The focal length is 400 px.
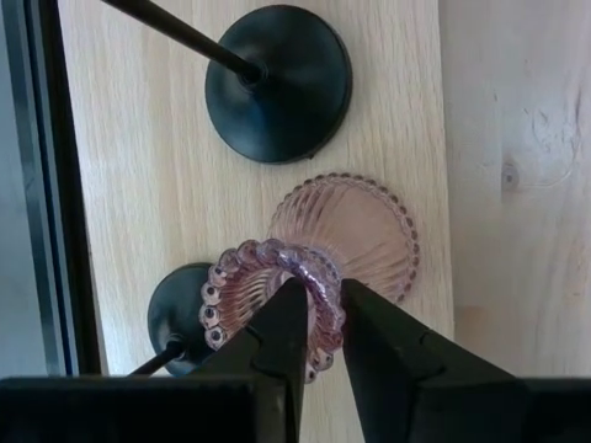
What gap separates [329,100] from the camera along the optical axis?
167mm

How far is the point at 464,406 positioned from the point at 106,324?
232mm

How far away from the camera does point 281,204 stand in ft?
0.61

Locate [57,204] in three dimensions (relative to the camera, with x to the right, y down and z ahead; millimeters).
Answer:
(-165, -12, 271)

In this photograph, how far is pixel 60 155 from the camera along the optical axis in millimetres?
269

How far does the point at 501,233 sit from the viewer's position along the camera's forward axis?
20.3 centimetres

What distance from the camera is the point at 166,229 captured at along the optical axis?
0.21 metres

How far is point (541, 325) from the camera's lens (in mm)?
202

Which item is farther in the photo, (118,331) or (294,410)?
(118,331)

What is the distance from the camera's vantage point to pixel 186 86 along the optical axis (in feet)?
0.65

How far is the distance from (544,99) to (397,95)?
0.259 ft

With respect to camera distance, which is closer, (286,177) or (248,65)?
(248,65)

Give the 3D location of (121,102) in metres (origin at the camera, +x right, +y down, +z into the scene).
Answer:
(-0.093, -0.064, 0.211)

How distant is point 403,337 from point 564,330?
175mm

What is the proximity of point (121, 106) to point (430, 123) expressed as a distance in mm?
157

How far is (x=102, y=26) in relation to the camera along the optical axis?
209mm

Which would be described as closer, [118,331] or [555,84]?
[555,84]

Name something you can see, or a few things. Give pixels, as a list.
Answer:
- pink glass holder (352, 234)
